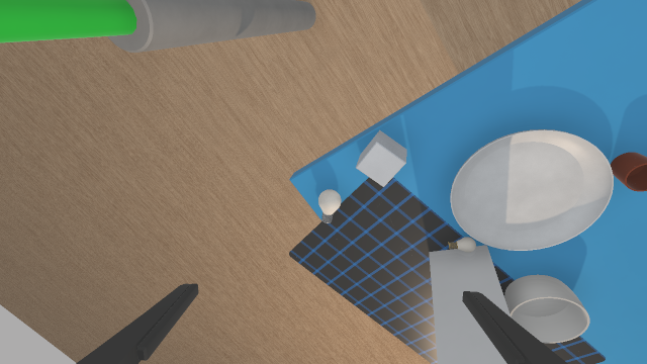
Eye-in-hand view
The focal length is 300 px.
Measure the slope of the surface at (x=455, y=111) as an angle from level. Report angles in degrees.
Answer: 0
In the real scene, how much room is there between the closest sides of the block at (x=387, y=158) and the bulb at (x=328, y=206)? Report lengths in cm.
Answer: 6.7
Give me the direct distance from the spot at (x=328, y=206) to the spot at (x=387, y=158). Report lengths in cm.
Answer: 12.2
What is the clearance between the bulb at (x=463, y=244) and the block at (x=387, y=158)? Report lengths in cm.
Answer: 14.4
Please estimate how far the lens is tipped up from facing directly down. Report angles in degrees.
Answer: 32
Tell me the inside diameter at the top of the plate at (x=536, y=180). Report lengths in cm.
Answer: 17.1
